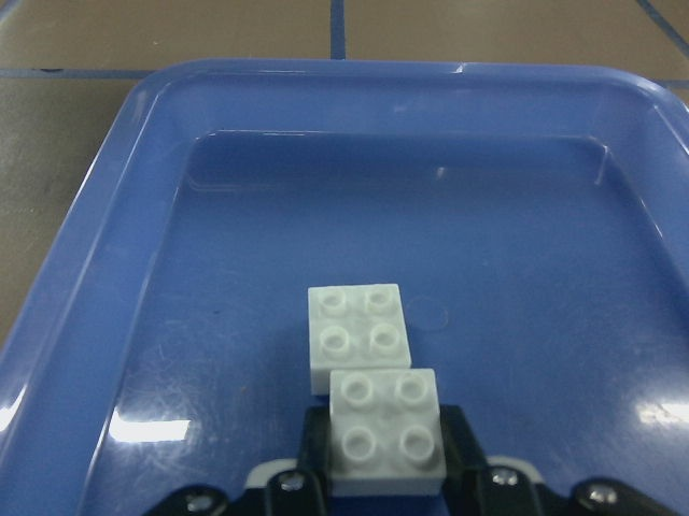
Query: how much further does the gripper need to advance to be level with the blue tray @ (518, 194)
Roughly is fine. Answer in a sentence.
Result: Measured along the approach axis, the fingertips are short of the blue tray by 9 centimeters.
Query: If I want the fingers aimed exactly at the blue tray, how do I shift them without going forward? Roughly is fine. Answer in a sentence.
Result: To point right at the blue tray, I need to shift 7 centimeters right and 8 centimeters up.
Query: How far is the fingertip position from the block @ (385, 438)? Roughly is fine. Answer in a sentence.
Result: The Euclidean distance from the gripper fingertips to the block @ (385, 438) is 2 centimeters.
